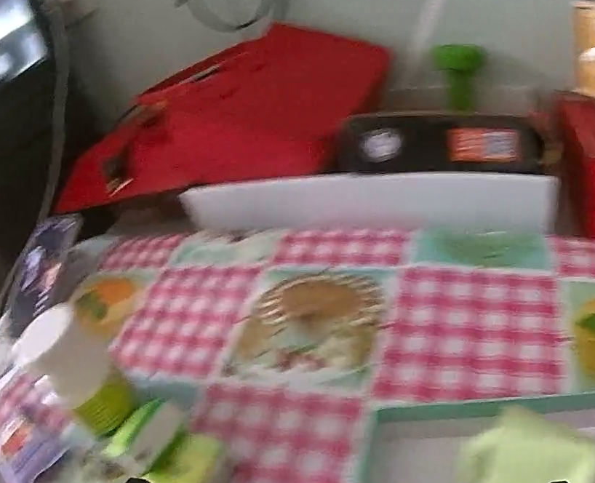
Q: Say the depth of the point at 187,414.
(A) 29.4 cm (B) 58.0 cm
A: A
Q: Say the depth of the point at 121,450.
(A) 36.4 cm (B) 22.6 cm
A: B
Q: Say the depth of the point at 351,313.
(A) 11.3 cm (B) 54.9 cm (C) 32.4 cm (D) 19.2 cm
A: C
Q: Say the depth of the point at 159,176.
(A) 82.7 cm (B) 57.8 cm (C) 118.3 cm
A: B
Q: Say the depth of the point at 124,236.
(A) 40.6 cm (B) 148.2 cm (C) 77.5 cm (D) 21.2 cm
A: C
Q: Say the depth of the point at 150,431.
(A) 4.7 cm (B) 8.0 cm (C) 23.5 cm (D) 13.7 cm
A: C
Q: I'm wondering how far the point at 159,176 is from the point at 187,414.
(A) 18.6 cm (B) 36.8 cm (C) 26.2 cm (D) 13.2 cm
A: B
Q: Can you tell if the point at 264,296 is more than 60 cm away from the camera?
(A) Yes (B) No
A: B
